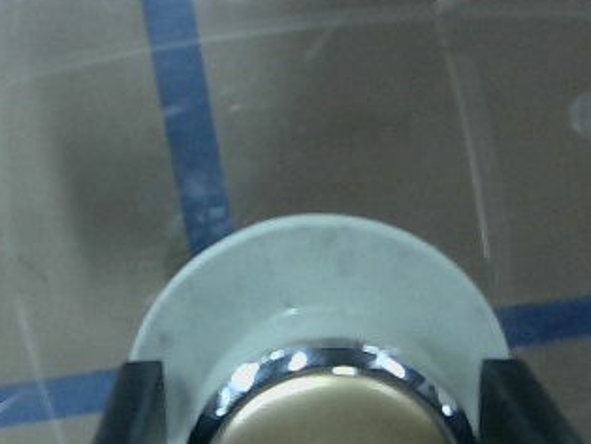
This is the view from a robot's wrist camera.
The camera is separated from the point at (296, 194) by 203 mm.
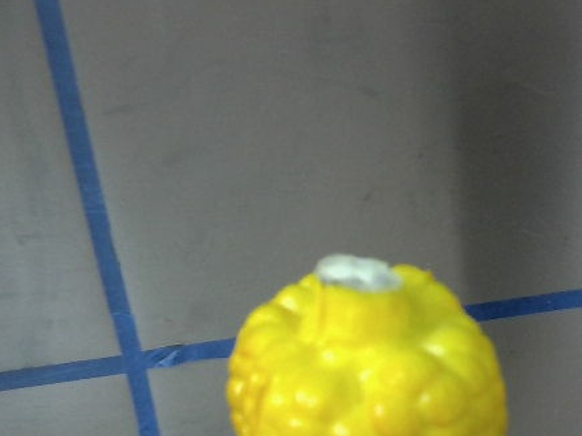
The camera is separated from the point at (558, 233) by 296 mm.
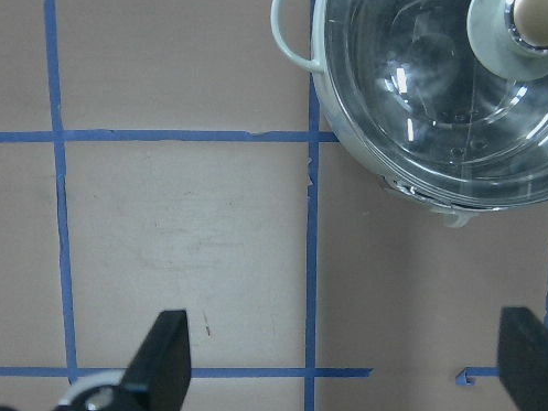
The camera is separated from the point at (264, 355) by 506 mm.
